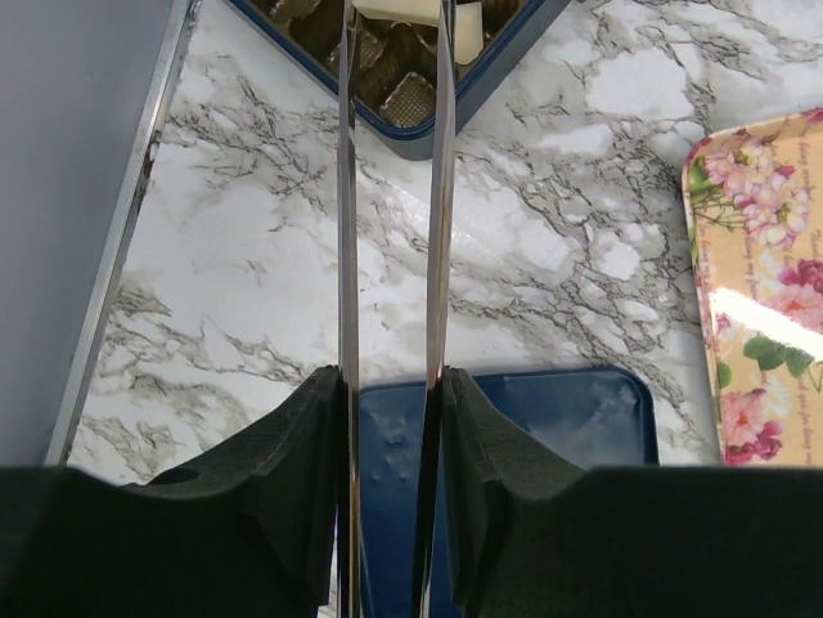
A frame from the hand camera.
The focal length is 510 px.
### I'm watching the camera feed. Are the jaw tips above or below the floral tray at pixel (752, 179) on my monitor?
below

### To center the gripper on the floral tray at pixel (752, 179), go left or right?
right

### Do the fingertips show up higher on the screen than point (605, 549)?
yes

